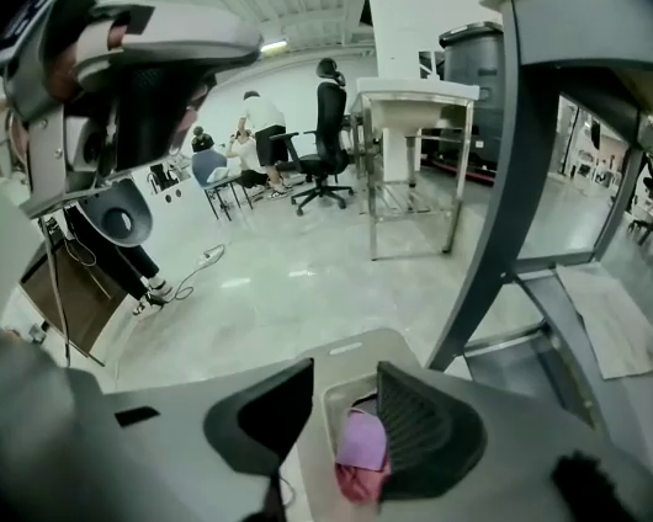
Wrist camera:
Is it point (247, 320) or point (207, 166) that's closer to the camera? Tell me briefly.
Point (247, 320), I think.
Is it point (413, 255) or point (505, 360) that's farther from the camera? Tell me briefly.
It would be point (413, 255).
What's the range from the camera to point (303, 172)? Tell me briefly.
Approximately 57.0 in.
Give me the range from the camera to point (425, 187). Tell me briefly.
Around 41.5 in.
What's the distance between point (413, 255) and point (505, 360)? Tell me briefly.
It comes to 27.6 in.
